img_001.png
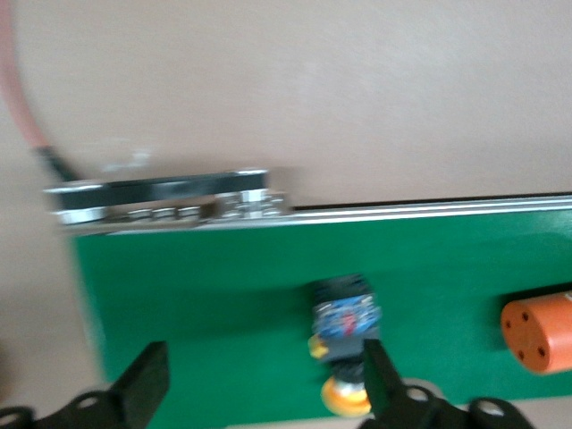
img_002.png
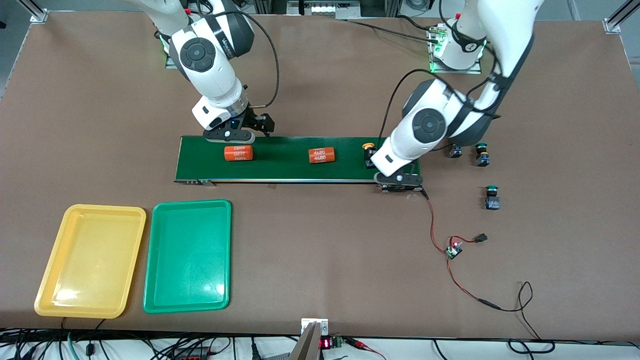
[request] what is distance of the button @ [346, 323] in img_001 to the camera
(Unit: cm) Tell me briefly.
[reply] Estimated at 21.0cm.
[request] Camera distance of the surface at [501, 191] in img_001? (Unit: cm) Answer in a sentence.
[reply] That's 28.7cm.
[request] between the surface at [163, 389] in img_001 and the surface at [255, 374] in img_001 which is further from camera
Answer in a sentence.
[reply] The surface at [255, 374] in img_001 sits farther back.
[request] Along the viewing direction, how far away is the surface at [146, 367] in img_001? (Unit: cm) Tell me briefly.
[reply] Looks like 12.8cm.
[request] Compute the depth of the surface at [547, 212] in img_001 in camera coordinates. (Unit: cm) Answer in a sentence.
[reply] Its depth is about 21.7cm.
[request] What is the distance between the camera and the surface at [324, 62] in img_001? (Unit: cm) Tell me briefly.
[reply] 24.7cm from the camera.
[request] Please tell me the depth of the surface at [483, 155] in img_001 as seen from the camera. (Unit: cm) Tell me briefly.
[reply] Estimated at 27.7cm.
